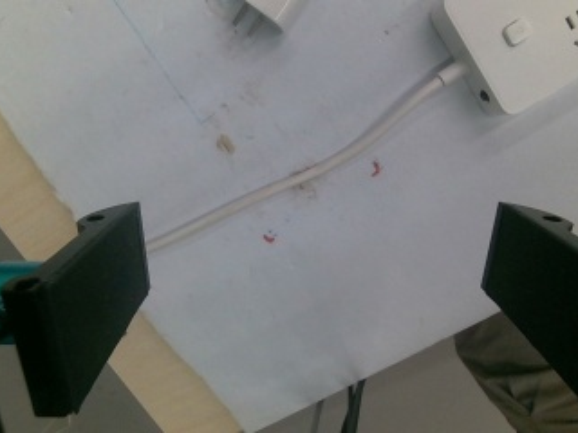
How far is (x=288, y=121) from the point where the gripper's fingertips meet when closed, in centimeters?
18.7

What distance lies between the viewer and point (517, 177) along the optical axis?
27.6 cm

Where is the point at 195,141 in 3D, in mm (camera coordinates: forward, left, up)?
(294, 70, 57)

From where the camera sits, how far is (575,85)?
26.0 cm

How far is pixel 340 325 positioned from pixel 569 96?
8.93 inches

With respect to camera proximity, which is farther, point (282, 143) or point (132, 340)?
point (132, 340)

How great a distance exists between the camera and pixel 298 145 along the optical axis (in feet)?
0.940

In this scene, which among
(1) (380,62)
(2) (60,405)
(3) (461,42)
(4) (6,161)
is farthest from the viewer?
(4) (6,161)

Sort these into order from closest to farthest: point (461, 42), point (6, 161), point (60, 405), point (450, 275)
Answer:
point (60, 405), point (461, 42), point (450, 275), point (6, 161)

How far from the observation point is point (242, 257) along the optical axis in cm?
30.9

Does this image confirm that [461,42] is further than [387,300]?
No

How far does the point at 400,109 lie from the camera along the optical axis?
26.7 cm

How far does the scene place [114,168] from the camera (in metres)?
0.305

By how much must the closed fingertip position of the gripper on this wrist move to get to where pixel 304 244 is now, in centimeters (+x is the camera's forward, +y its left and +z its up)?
(18.9, -0.4, -1.5)

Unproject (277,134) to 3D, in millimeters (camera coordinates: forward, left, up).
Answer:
(287, 9, 60)

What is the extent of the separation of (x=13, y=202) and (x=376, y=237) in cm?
30.1

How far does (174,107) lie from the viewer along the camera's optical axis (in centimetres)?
29.0

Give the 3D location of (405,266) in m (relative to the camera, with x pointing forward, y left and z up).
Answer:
(0.297, -0.087, -0.037)

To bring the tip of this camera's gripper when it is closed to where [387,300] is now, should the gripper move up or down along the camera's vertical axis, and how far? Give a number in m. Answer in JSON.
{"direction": "down", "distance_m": 0.058}

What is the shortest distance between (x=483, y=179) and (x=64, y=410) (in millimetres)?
281

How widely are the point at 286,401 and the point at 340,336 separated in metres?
0.077

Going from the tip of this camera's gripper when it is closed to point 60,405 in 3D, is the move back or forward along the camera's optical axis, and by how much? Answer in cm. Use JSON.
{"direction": "back", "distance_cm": 4.5}

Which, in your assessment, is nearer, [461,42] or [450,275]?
[461,42]

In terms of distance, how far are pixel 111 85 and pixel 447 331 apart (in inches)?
12.54

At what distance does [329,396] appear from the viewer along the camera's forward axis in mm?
329

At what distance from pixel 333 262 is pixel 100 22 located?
9.84 inches

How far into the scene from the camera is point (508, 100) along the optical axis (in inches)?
9.40
